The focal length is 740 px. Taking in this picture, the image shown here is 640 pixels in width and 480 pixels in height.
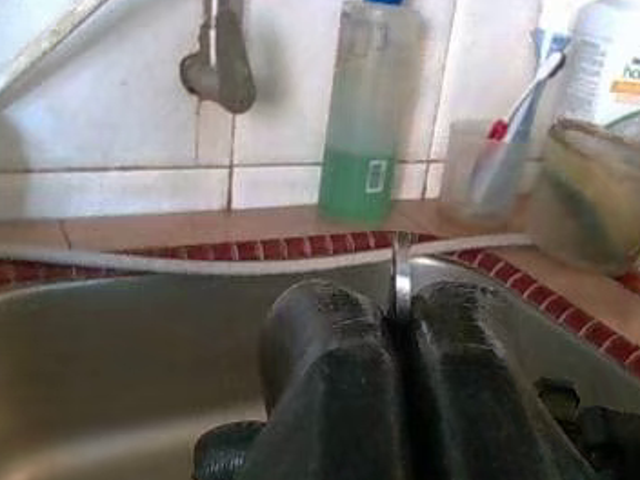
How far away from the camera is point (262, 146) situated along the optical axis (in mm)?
606

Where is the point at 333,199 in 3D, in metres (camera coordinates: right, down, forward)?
(0.011, -0.033, 0.606)

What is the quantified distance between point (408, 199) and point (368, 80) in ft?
0.499

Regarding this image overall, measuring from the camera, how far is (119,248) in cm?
51.9

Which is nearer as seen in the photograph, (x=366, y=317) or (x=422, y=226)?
(x=366, y=317)

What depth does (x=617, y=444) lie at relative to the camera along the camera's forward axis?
0.453 ft

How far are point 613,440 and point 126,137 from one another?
1.553 feet

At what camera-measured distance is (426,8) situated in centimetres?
62.6

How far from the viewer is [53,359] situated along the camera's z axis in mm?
481

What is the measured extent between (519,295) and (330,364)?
496 mm

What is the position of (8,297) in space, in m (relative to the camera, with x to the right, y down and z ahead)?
(-0.192, 0.036, 0.451)

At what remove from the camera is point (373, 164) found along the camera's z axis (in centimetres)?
59.0

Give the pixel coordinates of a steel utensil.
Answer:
(400, 262)

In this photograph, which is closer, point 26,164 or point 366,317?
point 366,317

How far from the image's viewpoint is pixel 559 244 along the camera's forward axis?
1.898ft

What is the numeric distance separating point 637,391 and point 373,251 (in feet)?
0.723

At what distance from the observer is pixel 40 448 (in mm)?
490

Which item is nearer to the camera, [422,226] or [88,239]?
[88,239]
